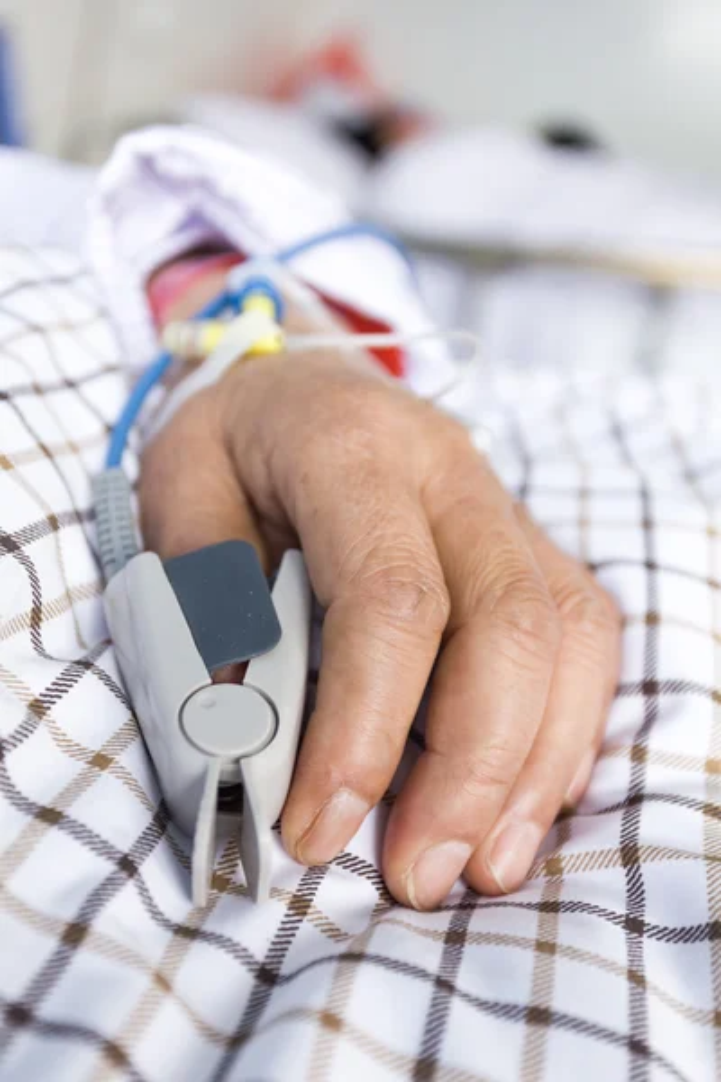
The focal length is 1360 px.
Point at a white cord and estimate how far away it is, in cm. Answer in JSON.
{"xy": [319, 341], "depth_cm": 31.2}
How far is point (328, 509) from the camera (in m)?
0.249
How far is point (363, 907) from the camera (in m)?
0.226
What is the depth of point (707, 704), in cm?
26.1
